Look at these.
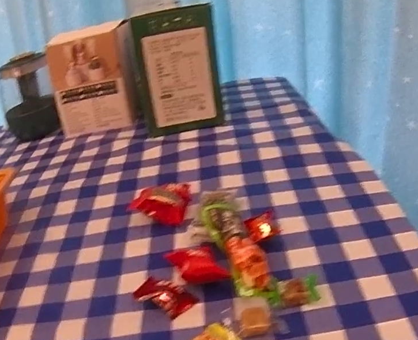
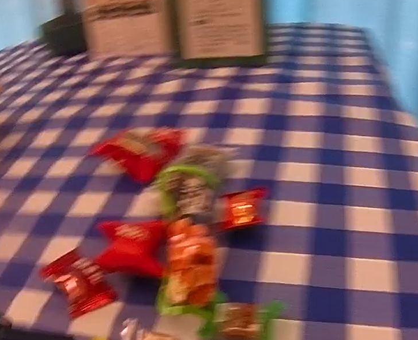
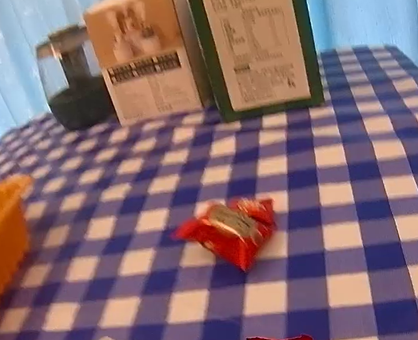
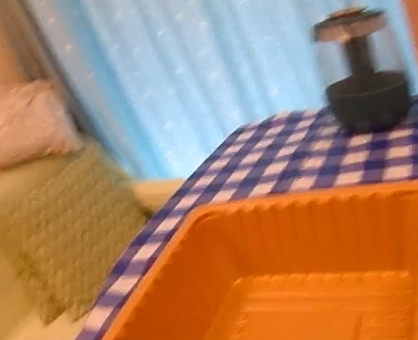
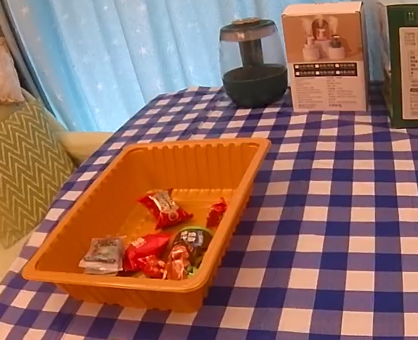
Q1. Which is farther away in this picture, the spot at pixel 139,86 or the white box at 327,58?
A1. The spot at pixel 139,86

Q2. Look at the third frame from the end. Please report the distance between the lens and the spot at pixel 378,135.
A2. Approx. 41.0 centimeters

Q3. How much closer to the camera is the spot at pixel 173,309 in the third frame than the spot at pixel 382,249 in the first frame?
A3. 10.1 centimeters

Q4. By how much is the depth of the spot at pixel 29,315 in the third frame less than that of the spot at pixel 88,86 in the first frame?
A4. 41.5 centimeters

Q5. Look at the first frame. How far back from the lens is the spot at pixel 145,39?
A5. Approx. 63.8 centimeters

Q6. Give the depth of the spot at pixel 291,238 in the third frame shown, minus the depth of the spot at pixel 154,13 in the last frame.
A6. -88.4 centimeters

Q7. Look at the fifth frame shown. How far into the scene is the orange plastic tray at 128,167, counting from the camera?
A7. Approx. 61.0 centimeters

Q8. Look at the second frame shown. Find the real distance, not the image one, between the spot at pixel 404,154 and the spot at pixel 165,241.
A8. Approx. 22.7 centimeters

